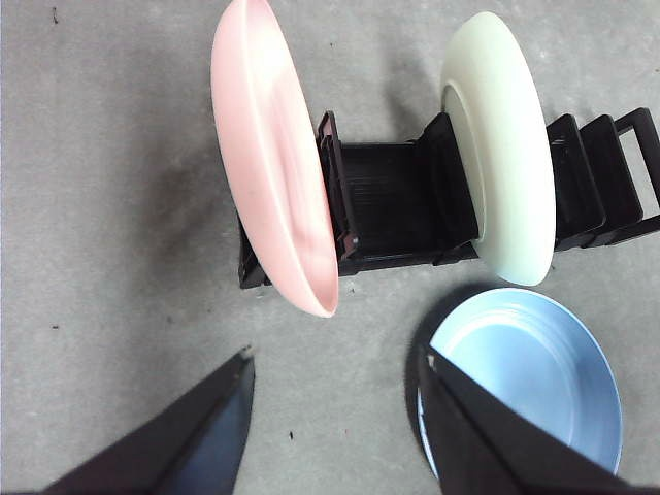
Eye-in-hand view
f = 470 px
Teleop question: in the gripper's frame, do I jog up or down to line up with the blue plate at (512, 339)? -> down
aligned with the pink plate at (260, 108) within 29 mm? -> no
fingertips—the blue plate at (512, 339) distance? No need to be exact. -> 347 mm
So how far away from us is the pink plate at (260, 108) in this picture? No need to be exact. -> 212 mm
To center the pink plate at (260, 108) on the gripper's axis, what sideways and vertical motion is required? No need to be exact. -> 36 mm to the left and 56 mm up
